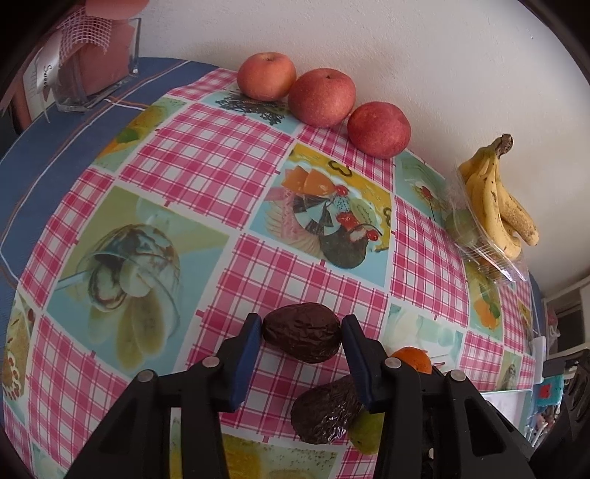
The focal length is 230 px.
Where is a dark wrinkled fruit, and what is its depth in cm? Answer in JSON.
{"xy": [306, 330], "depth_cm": 10.9}
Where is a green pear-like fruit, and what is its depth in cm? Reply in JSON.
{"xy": [365, 429], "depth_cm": 9.8}
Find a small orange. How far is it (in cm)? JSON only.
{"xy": [412, 356], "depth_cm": 12.7}
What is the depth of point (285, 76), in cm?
18.8
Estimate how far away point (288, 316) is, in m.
0.11
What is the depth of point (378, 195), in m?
0.21
